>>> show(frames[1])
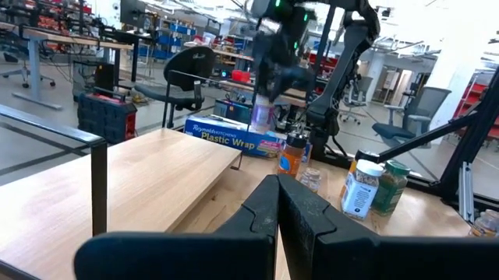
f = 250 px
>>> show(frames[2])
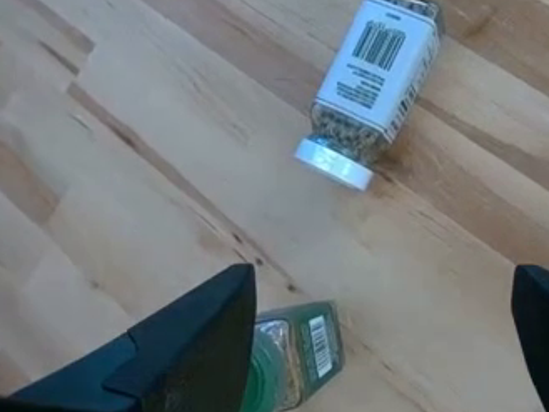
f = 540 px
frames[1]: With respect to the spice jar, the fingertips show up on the left side of the frame.
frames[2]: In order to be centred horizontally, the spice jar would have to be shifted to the left.
